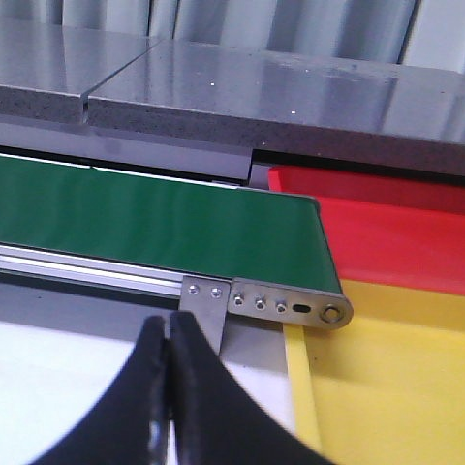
Q1. In a per-half count of items, which half's total, left or right, does the yellow tray @ <386, 385> not add to? Return JSON.
A1. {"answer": "left"}

Q2. Where would you grab the yellow tray @ <386, 385>, its left or right side, to pull it out toward the nearest side edge of the image? Return JSON.
A2. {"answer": "right"}

